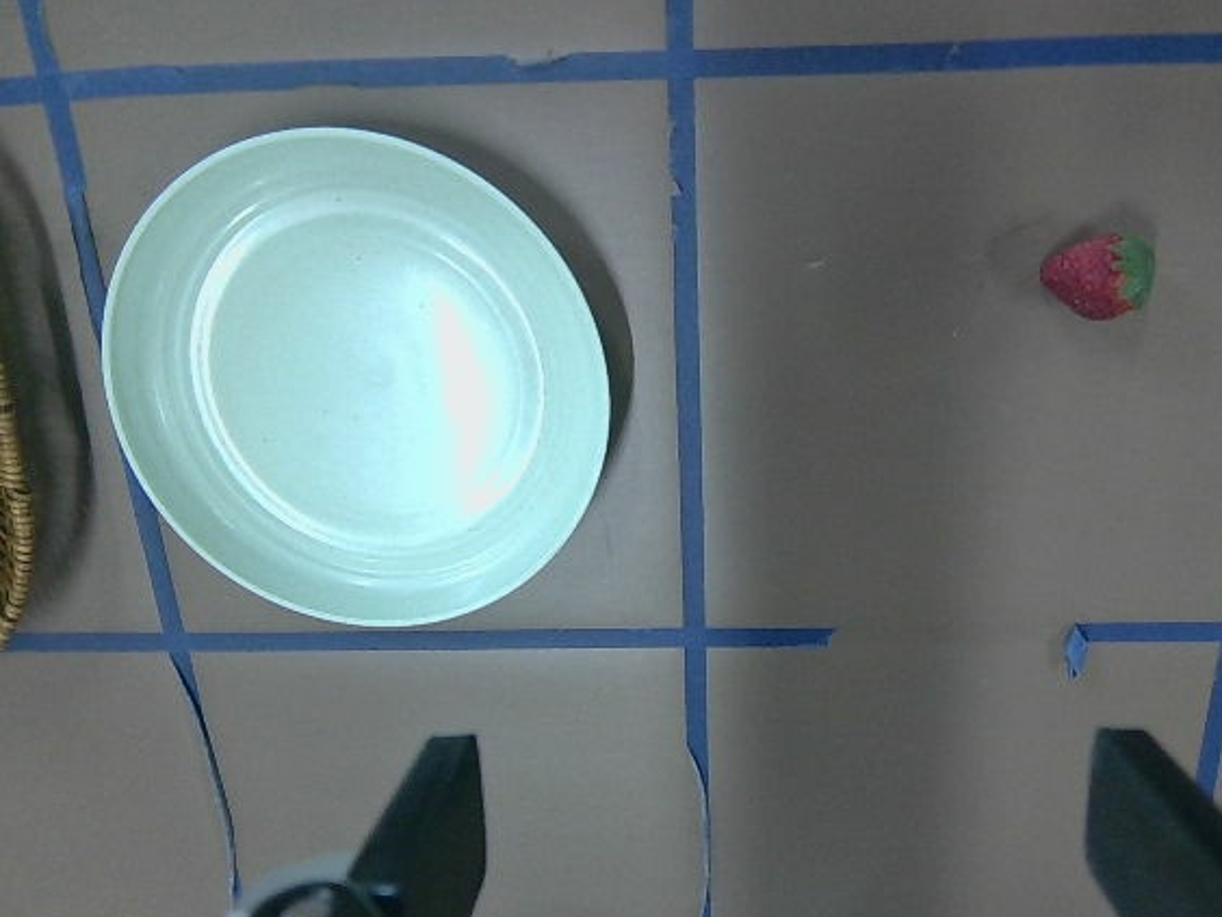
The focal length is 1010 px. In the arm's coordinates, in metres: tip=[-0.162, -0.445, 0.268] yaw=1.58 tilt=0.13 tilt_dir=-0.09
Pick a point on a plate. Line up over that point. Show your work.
Plate: pixel (354, 367)
Where the gripper would land: (761, 383)
Offset right in the image ~ -0.164 m
Offset up in the image ~ 0.011 m
Image right, in the arm's axes = (cos(yaw), sin(yaw)) = (cos(1.58), sin(1.58)) = (-0.009, 1.000)
Image up, in the arm's axes = (-sin(yaw), cos(yaw)) = (-1.000, -0.009)
Move = offset right * image right + offset up * image up = -0.164 * (-0.009, 1.000) + 0.011 * (-1.000, -0.009) = (-0.010, -0.164) m
Goal = tip + move = (-0.162, -0.445) + (-0.010, -0.164) = (-0.172, -0.609) m
Length of the move = sqrt((-0.010)**2 + (-0.164)**2) = 0.164 m
Lined up already (within 0.02 m)? 0.164 >= 0.02, so no
